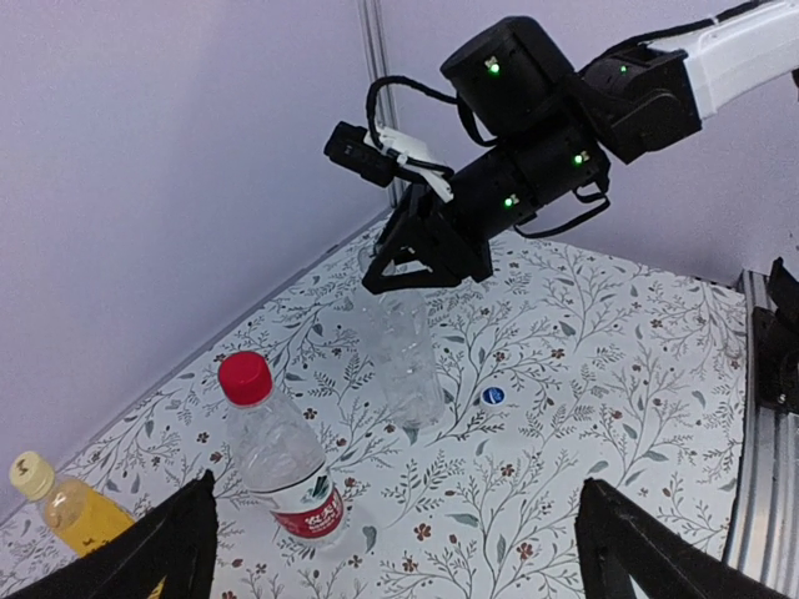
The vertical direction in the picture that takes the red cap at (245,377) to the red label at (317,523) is down.
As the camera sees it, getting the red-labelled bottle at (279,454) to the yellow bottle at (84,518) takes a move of 14cm left, 5cm down and 5cm back.
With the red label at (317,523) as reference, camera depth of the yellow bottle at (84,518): closer.
